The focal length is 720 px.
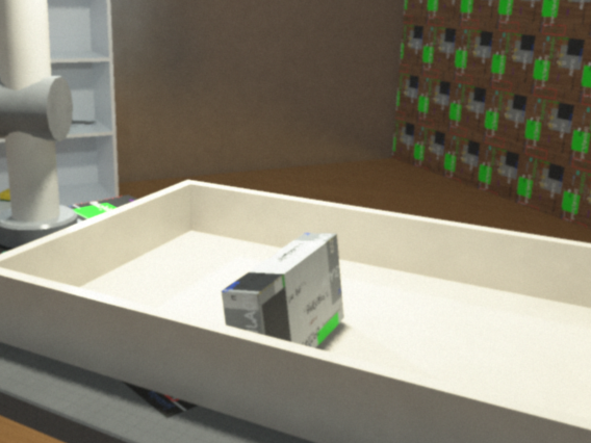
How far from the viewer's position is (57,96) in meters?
0.930

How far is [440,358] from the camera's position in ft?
2.327

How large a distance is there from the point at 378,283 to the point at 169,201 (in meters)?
0.310

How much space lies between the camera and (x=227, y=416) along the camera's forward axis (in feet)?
1.970

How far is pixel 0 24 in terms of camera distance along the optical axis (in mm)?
889

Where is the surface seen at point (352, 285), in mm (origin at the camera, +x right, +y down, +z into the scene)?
(68, 78, 875)

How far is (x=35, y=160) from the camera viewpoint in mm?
938

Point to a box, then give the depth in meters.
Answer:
(290,292), 0.653 meters

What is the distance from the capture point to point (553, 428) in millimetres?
486

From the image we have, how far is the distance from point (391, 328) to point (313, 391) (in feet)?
0.745

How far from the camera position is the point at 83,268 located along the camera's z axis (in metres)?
0.836

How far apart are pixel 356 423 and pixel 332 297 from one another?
207 mm

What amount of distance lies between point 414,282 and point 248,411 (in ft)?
1.189

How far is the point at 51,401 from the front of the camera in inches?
23.92

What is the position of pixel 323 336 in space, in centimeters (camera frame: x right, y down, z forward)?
(2.7, 11.6, 72.2)
